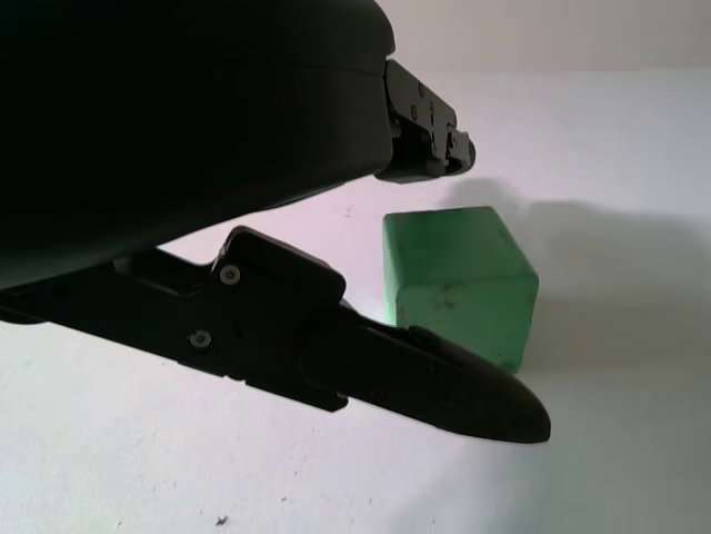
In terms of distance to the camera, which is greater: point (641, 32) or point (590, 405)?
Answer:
Point (641, 32).
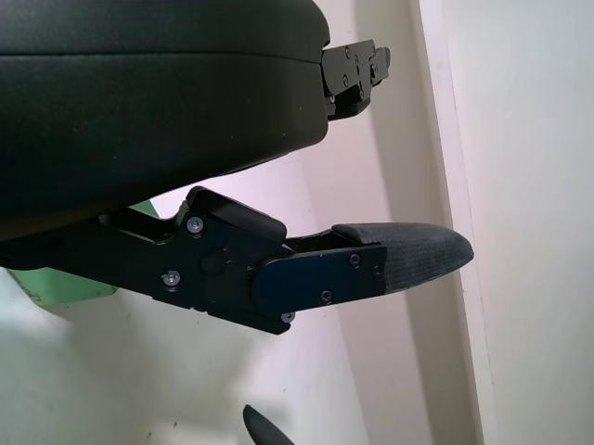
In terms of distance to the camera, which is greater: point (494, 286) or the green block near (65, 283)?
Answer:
Point (494, 286).
